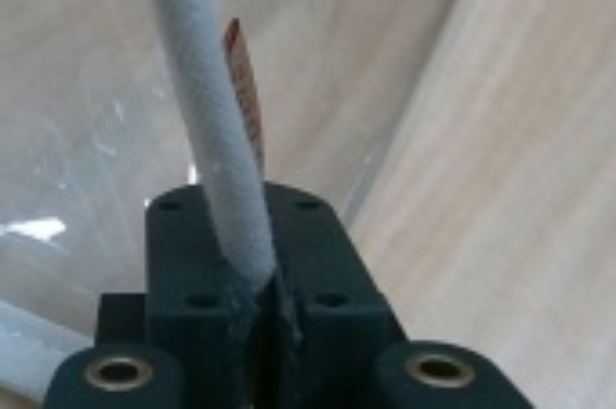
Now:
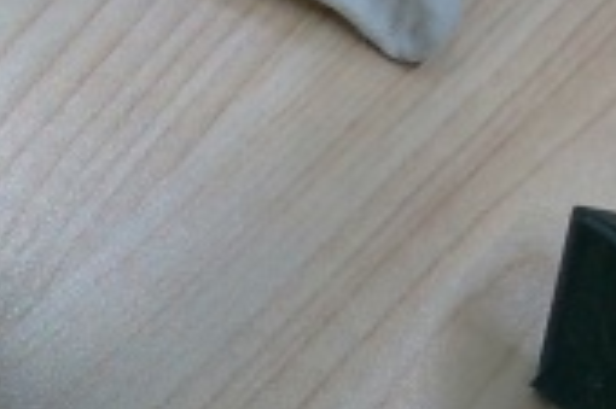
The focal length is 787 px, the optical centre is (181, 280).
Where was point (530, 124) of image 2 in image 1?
out of view
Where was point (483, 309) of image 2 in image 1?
out of view
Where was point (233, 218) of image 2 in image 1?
out of view
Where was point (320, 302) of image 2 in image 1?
out of view
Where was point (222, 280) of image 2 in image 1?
out of view
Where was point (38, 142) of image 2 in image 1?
out of view
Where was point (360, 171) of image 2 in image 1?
out of view
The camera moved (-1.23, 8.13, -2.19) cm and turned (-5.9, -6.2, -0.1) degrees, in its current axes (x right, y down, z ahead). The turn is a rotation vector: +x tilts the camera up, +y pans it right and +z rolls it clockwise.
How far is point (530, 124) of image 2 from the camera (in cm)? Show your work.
Same point in image 1: out of view, so can't triangulate
Depth by eye ~ 11.9 cm
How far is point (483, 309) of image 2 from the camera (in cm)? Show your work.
Same point in image 1: out of view, so can't triangulate
Depth by eye ~ 10.8 cm
